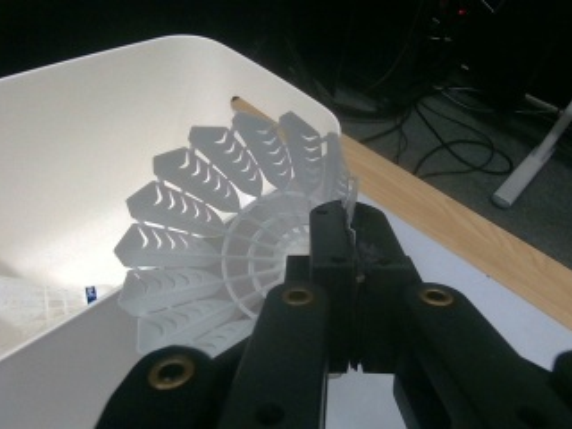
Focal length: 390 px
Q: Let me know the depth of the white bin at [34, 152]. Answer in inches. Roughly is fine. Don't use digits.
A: Twelve inches.
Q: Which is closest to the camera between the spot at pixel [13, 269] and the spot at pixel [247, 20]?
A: The spot at pixel [13, 269].
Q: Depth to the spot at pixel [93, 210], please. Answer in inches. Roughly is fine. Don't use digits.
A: Fourteen inches.
